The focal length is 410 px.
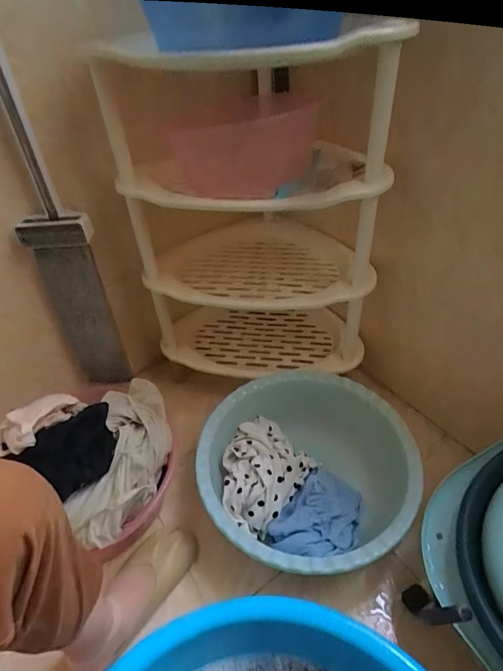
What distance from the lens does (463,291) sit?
2.341 ft

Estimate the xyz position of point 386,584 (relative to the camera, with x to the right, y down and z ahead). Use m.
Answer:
(0.217, 0.399, 0.654)

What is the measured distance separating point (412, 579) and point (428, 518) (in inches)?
5.23

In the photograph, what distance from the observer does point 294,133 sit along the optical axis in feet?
2.267

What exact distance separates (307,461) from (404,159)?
0.555m

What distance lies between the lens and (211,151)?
0.714 meters

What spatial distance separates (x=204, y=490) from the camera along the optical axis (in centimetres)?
66.5

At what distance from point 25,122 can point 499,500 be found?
0.891 metres

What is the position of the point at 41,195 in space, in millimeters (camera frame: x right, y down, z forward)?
(-363, -241, 705)

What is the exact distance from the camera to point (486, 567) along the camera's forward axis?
511 millimetres

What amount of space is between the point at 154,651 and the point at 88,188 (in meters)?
0.824

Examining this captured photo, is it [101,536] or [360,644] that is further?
[101,536]

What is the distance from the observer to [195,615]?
0.493 meters

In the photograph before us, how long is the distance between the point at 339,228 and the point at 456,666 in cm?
79.4

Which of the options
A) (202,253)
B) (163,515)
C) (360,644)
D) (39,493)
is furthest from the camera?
(202,253)

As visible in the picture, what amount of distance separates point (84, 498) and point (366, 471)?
19.53 inches

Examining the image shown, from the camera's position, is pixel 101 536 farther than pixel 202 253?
No

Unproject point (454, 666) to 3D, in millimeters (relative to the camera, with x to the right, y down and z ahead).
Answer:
(284, 463, 570)

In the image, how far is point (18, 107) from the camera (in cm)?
61.3

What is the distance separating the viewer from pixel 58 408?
0.655 meters

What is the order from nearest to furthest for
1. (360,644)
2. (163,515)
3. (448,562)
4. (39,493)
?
(39,493) → (360,644) → (448,562) → (163,515)

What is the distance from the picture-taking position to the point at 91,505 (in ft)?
1.978

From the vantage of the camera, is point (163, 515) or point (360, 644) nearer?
point (360, 644)
